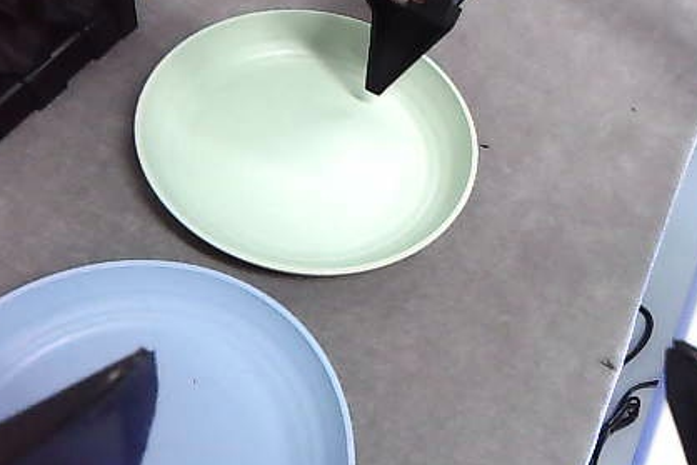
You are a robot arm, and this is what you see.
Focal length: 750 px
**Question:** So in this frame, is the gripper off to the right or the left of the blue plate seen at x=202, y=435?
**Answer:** right

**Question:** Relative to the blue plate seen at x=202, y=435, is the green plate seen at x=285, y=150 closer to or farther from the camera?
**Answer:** farther

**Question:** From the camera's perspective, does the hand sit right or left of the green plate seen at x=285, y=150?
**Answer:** right

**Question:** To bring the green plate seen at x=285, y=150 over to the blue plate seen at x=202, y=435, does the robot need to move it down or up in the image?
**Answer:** down

